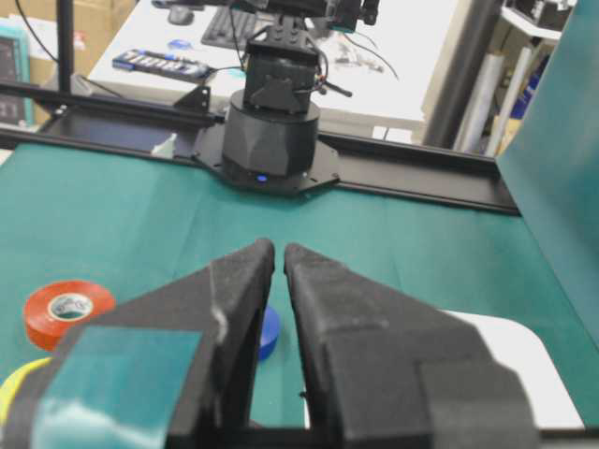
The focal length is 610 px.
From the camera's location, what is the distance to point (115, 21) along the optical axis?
1944mm

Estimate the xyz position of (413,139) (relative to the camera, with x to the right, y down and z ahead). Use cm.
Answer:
(24.3, -19.3, 125.5)

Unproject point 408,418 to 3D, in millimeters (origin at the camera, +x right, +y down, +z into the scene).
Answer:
(14, 24, 77)

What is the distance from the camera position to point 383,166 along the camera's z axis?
934 millimetres

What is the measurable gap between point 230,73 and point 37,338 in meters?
0.821

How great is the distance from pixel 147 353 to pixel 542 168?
839 millimetres

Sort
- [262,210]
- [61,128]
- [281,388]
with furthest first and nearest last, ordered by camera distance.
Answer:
[61,128]
[262,210]
[281,388]

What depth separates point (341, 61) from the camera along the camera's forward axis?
1.475m

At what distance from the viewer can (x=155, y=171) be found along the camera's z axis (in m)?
0.796

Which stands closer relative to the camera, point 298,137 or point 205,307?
point 205,307

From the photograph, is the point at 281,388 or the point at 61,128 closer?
the point at 281,388

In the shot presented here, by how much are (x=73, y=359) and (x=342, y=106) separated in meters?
1.163

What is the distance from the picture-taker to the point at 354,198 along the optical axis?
826mm

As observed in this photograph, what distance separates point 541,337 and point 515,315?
3.6cm

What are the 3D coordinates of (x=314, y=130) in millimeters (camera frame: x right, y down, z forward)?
(25, -136, 807)

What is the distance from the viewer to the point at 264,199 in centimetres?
78.0

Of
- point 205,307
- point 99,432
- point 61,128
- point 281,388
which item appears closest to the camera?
point 99,432

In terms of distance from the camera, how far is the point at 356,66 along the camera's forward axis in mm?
1465

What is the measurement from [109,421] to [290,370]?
456 mm

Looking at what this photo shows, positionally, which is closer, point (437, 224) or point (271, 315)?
point (271, 315)

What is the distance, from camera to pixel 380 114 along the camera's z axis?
1202 millimetres

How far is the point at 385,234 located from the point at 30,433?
69.4 centimetres

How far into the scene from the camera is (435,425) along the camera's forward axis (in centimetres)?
7.8
